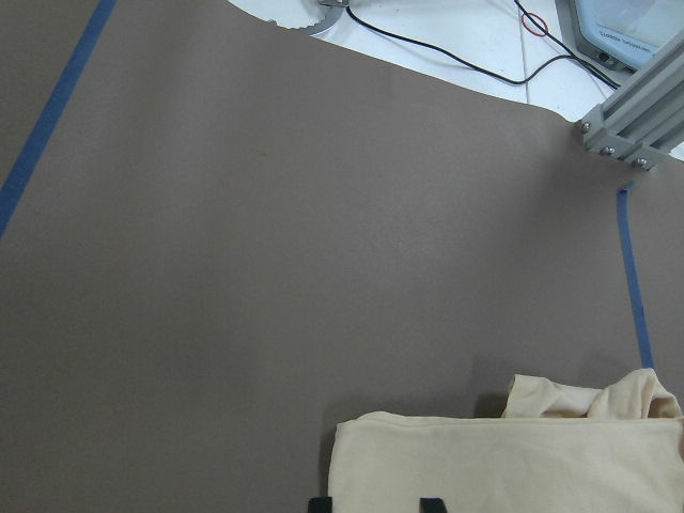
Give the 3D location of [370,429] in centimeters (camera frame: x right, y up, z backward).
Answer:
(1.4, -8.8, -25.7)

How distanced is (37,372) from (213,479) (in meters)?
0.093

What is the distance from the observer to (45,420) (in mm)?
218

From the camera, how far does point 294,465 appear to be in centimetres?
24.1

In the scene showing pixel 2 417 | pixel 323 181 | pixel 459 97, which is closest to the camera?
pixel 2 417

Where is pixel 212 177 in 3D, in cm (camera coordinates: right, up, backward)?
(-7.7, 4.8, -29.4)

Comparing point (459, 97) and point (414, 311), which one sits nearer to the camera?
point (414, 311)

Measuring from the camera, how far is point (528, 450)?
11.03 inches

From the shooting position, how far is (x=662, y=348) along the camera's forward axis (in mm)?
345

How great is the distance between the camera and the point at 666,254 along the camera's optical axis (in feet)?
1.271

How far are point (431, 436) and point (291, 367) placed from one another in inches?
3.30

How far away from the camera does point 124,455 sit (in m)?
0.221

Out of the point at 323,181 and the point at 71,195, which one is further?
the point at 323,181

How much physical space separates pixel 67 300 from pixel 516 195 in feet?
0.973

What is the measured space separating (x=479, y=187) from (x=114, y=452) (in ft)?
0.912

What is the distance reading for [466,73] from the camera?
0.573m

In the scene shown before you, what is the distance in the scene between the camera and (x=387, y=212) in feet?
1.059

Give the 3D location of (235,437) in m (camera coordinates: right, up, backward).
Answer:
(-0.051, -0.085, -0.238)

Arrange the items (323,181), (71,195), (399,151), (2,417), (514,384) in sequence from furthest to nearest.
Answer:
(399,151) > (323,181) > (514,384) > (71,195) > (2,417)

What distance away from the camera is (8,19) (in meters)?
0.297

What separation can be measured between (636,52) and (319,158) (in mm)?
553

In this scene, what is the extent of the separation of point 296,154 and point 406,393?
16.3 centimetres

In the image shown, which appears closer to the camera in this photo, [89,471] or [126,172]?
[89,471]
